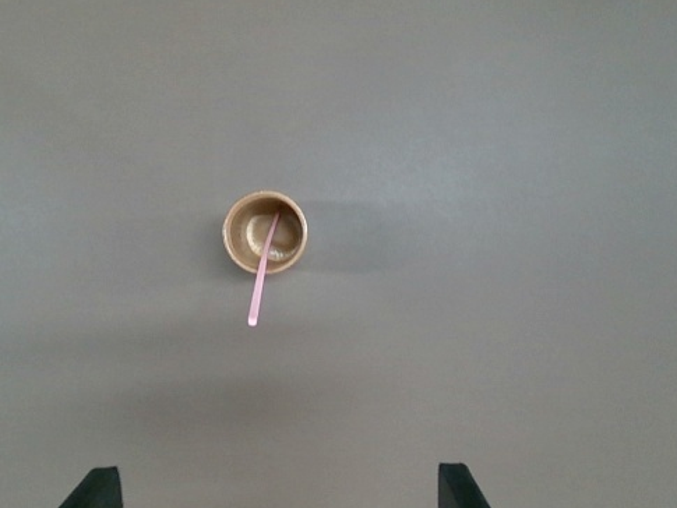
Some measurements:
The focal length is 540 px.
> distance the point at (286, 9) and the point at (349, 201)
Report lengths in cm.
about 23.4 centimeters
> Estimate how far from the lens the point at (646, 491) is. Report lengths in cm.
about 66.5 centimeters
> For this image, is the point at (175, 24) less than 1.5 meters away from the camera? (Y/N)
Y
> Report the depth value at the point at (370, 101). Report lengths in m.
about 0.640 meters
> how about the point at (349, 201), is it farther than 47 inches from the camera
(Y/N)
N
